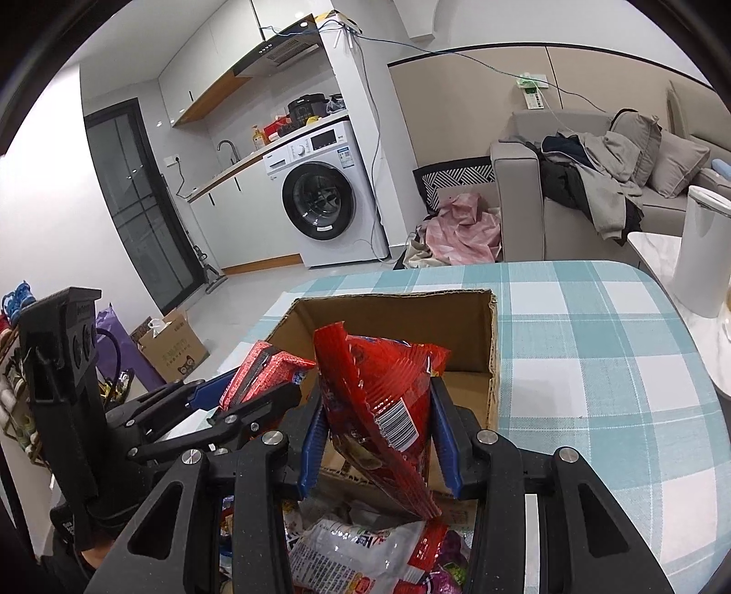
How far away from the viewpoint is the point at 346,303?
0.258 metres

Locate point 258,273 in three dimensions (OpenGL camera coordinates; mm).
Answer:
(-1013, 364, -2188)

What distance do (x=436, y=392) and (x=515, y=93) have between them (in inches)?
74.51

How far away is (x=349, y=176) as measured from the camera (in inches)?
52.87

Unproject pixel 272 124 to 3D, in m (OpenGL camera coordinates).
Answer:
(-0.804, 1.454, -1.638)

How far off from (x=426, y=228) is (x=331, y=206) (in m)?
0.585

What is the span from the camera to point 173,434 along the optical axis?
30.7 centimetres

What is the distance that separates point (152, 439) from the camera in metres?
0.121

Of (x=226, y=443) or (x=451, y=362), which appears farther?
(x=451, y=362)

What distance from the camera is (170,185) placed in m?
1.783

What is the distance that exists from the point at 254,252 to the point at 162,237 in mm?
934

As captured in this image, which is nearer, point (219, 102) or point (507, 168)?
point (507, 168)

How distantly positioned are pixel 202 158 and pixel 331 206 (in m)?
1.721

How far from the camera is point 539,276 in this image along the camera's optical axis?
0.369 metres

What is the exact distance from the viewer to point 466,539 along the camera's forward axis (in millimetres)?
147

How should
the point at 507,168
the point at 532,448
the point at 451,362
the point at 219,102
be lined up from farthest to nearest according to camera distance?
the point at 219,102, the point at 507,168, the point at 451,362, the point at 532,448

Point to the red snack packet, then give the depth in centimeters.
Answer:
(389, 411), 8.8 centimeters

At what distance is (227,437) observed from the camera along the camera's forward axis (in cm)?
11.2
